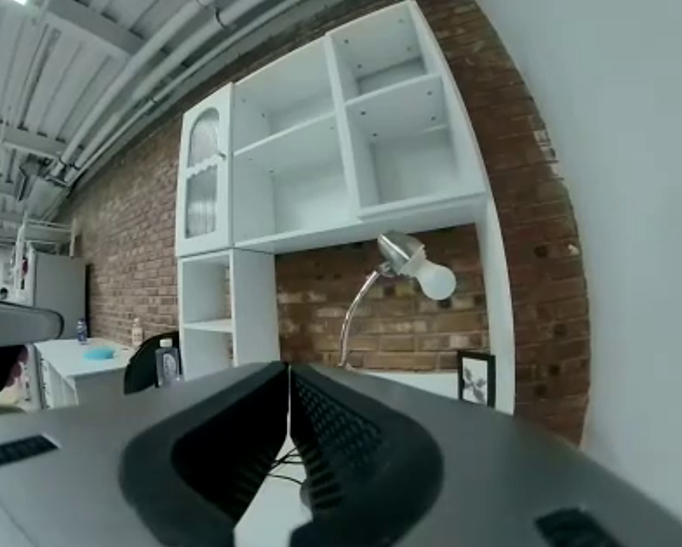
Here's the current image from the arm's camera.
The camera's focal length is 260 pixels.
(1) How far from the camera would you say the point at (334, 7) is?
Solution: I'd say 952 mm.
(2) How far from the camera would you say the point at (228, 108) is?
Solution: I'd say 765 mm.
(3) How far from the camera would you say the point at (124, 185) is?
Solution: I'd say 1653 mm.
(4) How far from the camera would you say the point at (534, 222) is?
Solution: I'd say 719 mm.
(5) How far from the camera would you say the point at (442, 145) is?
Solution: I'd say 750 mm.
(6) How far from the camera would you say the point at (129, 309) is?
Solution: I'd say 1524 mm.
